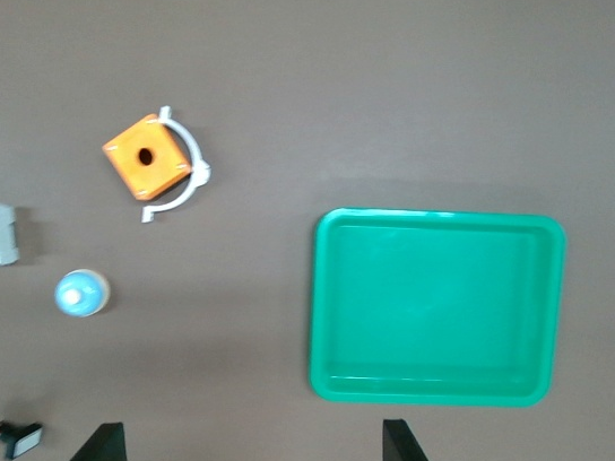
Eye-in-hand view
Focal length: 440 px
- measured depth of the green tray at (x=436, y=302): 24.0 in
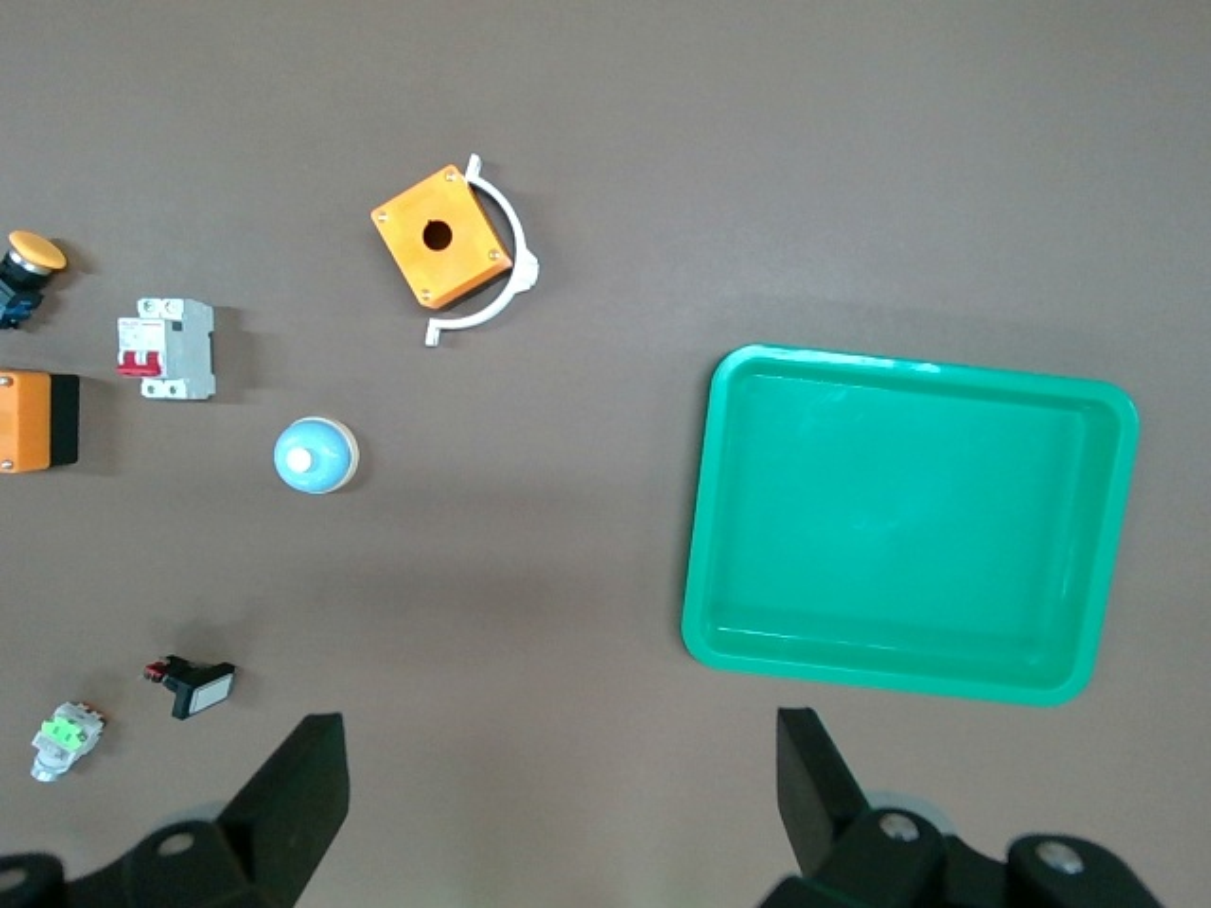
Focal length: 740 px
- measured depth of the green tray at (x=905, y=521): 23.6 in
